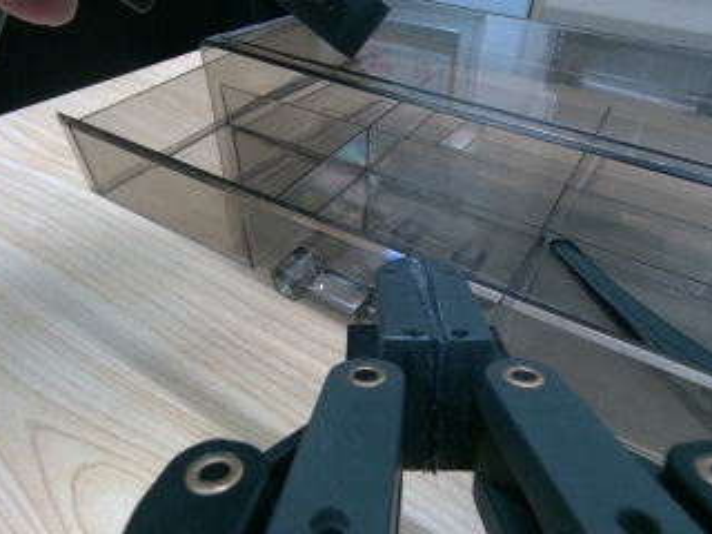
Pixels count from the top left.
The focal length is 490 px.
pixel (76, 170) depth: 323 millimetres.
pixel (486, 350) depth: 77 millimetres.
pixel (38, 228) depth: 275 millimetres.
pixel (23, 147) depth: 345 millimetres.
